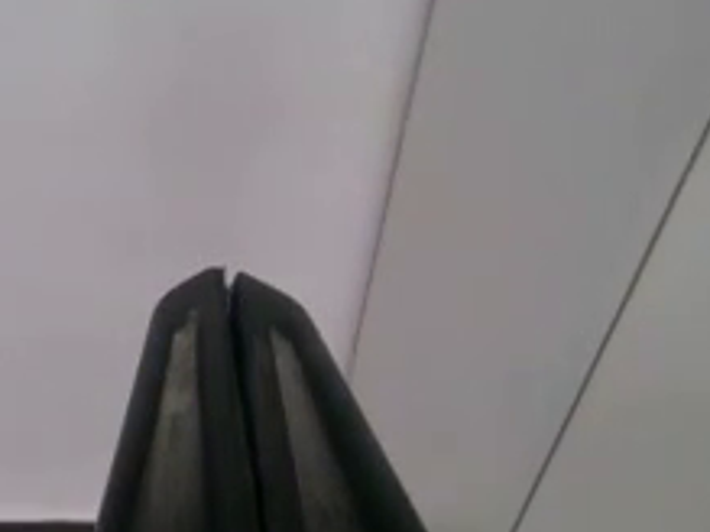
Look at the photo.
depth margin the point at (105, 231) over the point at (436, 257):
99 millimeters
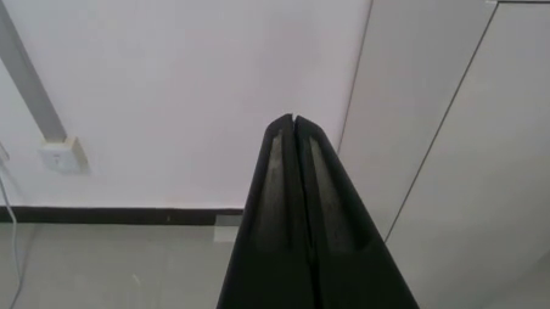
depth margin the point at (91, 192) over the point at (362, 169):
287 millimeters
